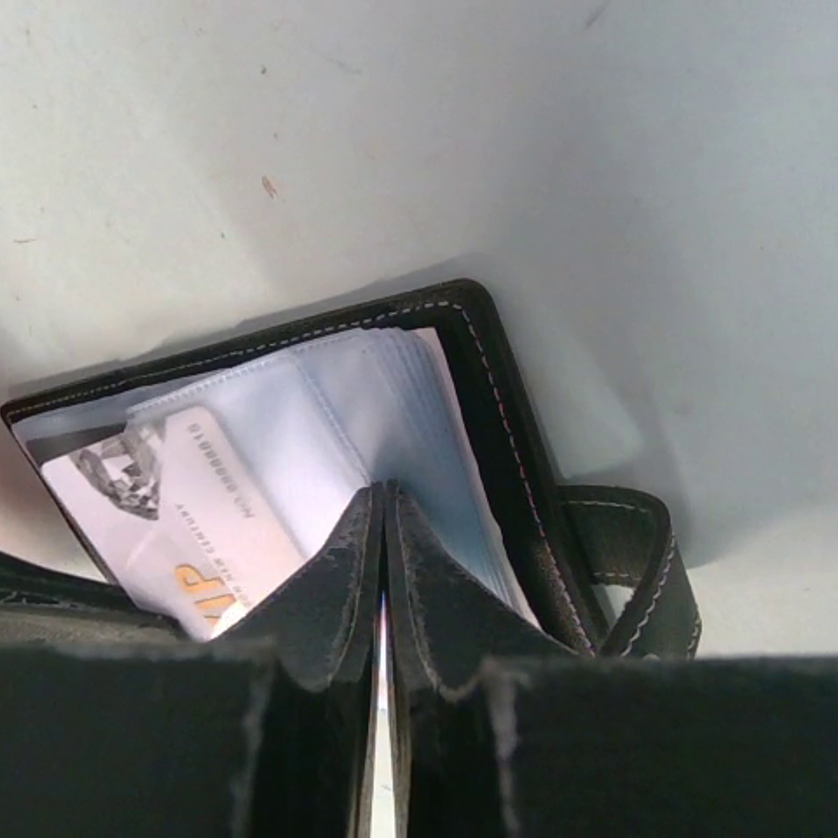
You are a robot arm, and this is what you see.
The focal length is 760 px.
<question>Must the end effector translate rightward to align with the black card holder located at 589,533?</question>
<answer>Yep.</answer>
